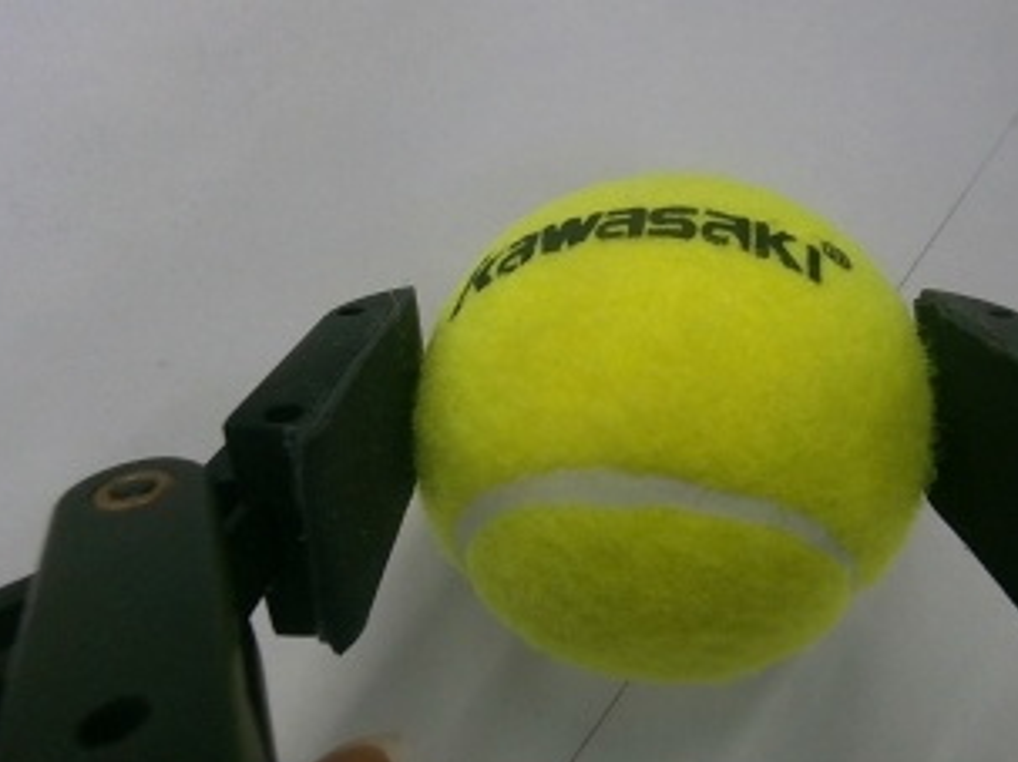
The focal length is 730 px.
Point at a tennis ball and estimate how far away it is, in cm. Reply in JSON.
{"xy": [673, 404], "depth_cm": 7.6}
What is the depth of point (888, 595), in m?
0.134
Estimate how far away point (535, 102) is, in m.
0.150
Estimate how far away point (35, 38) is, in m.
0.137
